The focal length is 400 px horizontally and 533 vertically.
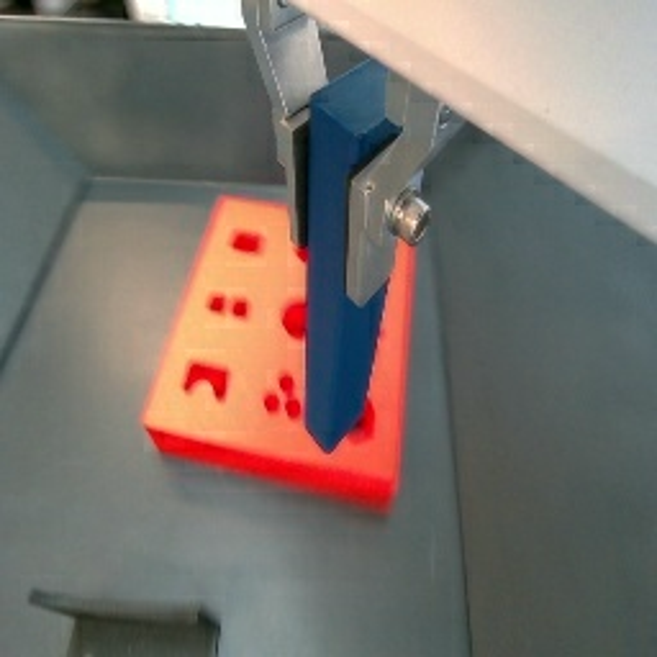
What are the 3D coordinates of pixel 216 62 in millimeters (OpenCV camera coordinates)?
(-129, -248, 494)

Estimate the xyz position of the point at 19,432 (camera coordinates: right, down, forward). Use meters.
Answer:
(-0.309, 0.080, 0.406)

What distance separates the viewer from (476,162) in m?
0.505

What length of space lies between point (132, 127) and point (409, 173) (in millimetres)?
541

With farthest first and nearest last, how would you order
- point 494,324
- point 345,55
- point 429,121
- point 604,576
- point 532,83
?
point 345,55, point 494,324, point 604,576, point 429,121, point 532,83

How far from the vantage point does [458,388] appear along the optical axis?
41.7cm

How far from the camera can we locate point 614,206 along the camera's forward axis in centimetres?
6.2

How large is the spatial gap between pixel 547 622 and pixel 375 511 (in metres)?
0.147

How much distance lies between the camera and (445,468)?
0.394 meters

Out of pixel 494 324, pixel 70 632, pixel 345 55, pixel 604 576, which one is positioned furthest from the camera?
pixel 345 55

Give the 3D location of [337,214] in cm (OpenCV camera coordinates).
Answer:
(0.6, -2.9, 13.5)

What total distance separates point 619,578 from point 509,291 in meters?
0.209

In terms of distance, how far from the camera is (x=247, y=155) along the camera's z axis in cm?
54.6

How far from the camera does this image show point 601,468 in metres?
0.292

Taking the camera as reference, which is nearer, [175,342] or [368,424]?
[368,424]

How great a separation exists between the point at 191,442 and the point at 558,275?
0.357 metres

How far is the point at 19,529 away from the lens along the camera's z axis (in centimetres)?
36.6

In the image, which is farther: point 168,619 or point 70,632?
point 70,632

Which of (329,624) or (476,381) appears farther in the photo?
(476,381)

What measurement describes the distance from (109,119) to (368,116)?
0.535 metres

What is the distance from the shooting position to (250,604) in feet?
1.122

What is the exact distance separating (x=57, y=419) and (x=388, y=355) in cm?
34.4

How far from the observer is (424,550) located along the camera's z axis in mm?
362
